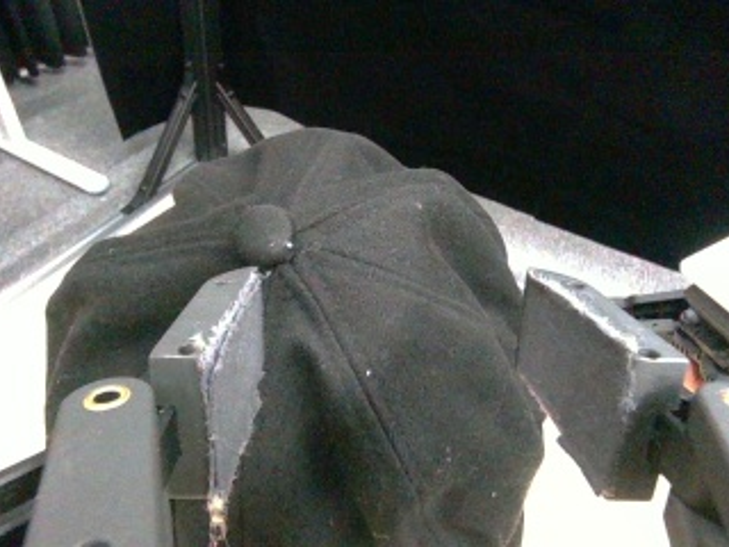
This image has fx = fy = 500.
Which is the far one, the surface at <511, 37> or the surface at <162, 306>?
The surface at <511, 37>.
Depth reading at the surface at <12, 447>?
33.8 centimeters.
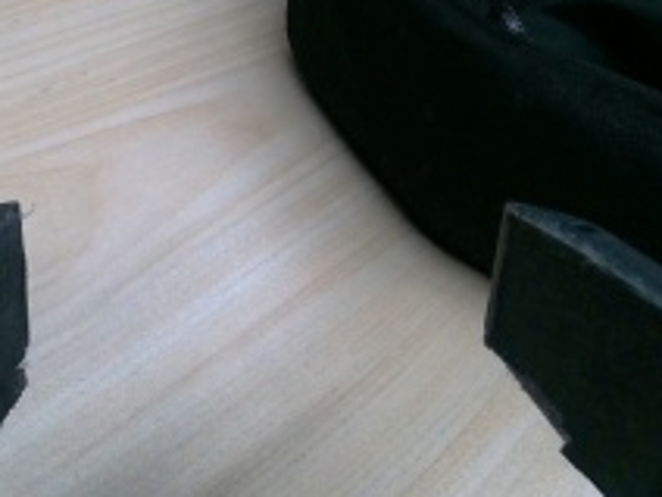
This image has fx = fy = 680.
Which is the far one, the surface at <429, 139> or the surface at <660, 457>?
The surface at <429, 139>.
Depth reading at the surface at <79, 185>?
17.4 centimeters.
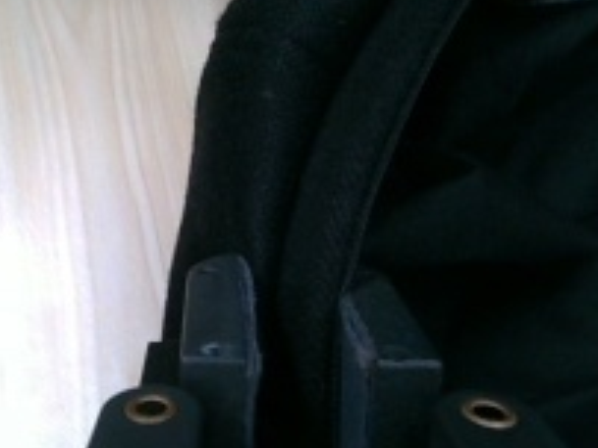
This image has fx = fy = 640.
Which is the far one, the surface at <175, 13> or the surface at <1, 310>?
The surface at <175, 13>.
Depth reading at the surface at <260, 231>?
8.9 centimeters.
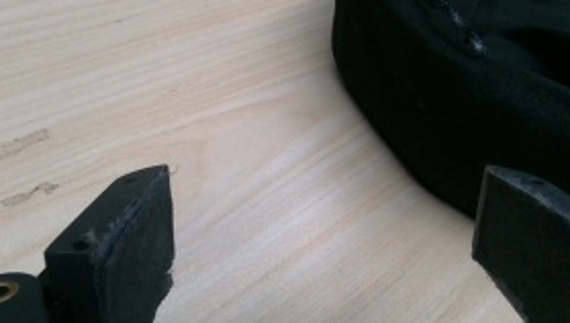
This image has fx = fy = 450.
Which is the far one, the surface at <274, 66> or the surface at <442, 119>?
The surface at <274, 66>.
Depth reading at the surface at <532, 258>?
8.1 centimeters.
